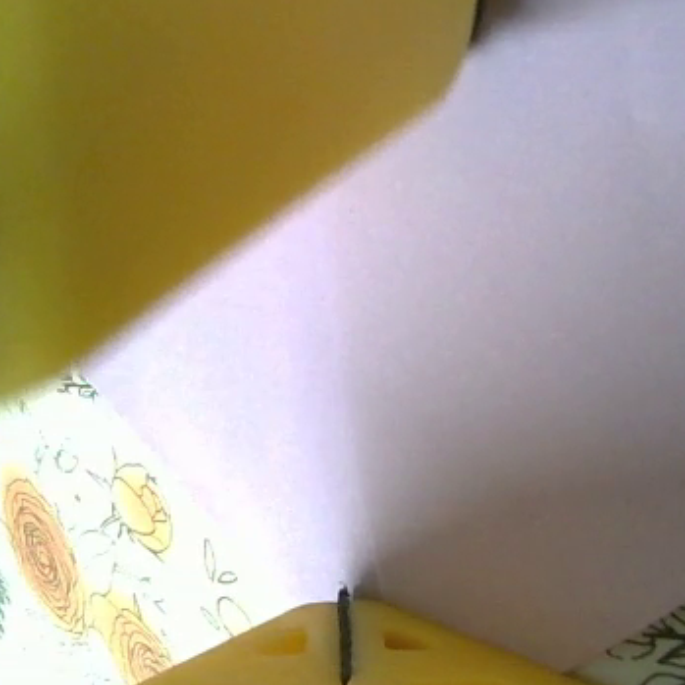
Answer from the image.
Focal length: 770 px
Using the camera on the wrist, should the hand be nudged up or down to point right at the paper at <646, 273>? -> up
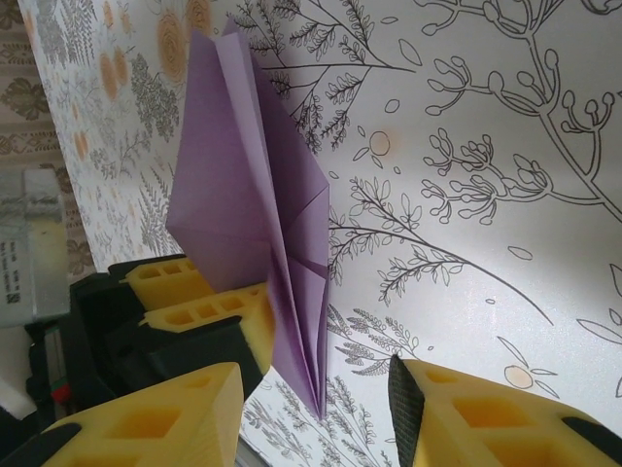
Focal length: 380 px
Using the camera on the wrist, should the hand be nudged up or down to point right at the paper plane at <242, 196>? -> up
